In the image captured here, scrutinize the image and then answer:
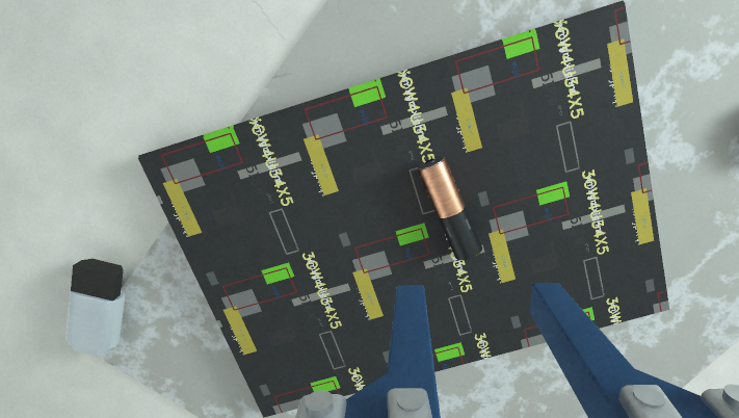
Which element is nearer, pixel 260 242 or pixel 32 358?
pixel 260 242

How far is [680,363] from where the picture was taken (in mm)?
244

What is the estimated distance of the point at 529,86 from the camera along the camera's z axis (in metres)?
0.19

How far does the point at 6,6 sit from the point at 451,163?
0.723 ft

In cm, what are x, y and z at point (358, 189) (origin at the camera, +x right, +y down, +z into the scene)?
(-0.5, -1.0, 21.0)

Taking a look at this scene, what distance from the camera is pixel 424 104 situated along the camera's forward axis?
0.641 ft

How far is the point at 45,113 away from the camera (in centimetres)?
22.0

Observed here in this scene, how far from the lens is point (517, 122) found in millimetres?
195

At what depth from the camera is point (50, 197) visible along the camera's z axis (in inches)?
9.18

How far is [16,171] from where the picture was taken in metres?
0.23

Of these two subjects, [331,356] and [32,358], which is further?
[32,358]

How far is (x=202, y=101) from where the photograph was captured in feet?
0.70

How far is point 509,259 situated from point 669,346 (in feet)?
0.39

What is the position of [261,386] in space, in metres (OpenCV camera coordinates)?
(-0.061, 0.100, 0.248)

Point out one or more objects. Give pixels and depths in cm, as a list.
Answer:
- plug (95, 307): 23.5 cm
- book (366, 223): 21.5 cm
- battery (450, 208): 19.5 cm

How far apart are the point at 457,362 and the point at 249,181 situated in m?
0.15

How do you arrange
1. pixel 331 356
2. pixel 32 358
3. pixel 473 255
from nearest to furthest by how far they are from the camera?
pixel 473 255
pixel 331 356
pixel 32 358

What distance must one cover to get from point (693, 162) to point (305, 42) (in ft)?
0.67
